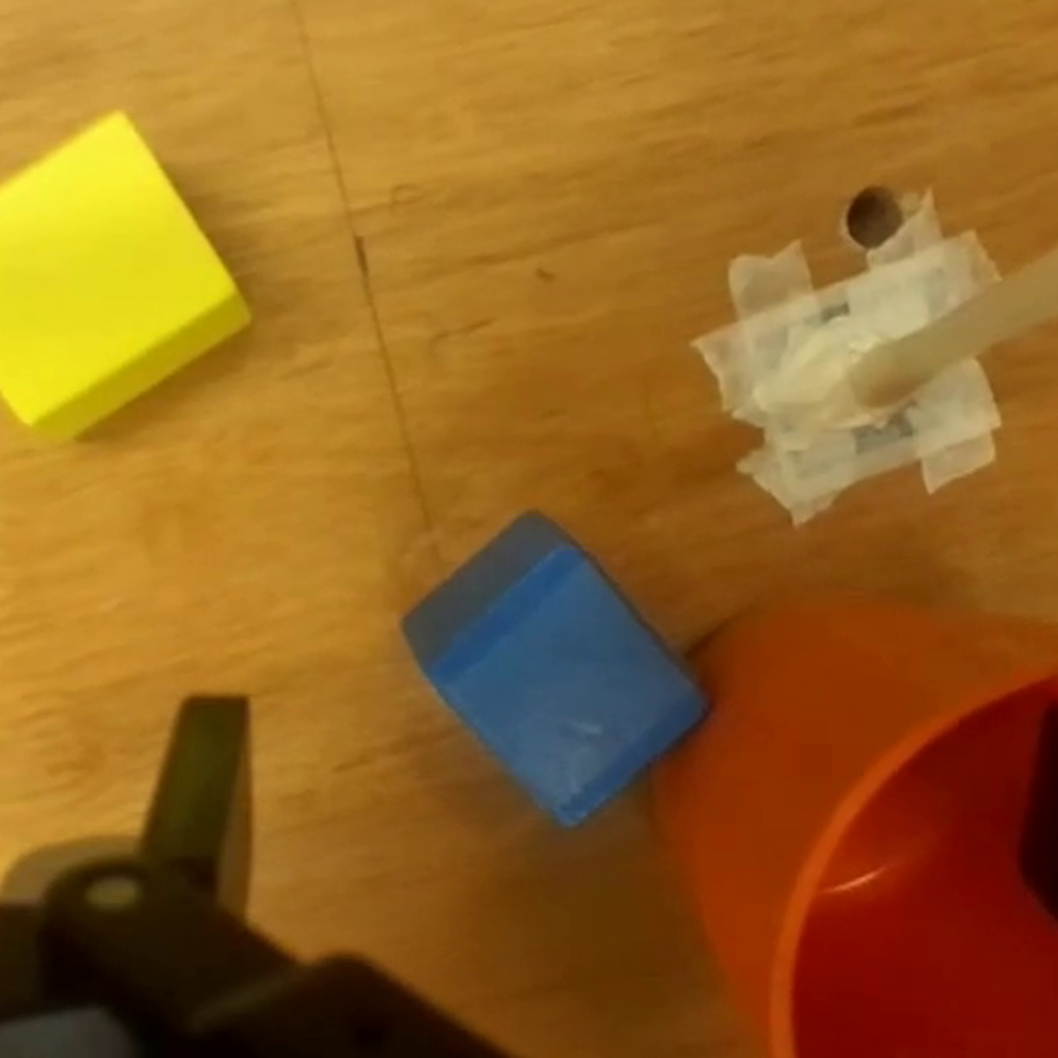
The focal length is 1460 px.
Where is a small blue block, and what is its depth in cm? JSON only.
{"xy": [564, 669], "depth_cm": 20.5}
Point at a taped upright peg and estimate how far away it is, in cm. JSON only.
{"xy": [1031, 302], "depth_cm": 16.7}
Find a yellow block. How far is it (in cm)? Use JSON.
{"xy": [78, 280], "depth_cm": 19.0}
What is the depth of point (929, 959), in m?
0.228
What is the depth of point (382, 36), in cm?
21.5
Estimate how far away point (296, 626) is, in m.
0.232
